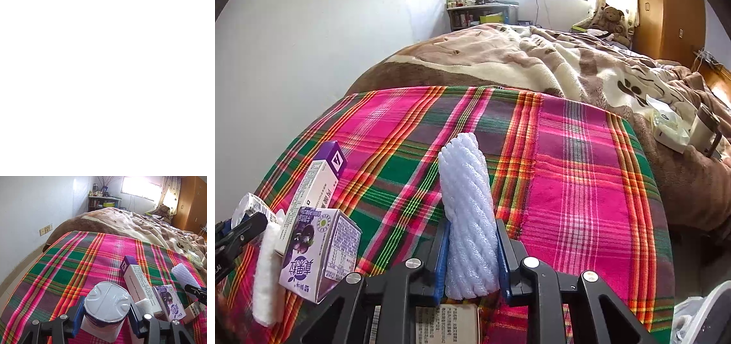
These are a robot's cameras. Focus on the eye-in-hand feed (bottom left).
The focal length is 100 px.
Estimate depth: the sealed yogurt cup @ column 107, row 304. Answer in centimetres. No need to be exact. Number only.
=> 9
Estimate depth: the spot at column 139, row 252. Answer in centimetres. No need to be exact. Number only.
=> 30
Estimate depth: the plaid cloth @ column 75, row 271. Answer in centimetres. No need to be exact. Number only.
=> 20
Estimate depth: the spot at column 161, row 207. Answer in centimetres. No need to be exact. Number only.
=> 186
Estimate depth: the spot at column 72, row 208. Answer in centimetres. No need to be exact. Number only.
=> 153
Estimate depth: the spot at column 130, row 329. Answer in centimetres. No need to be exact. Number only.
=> 12
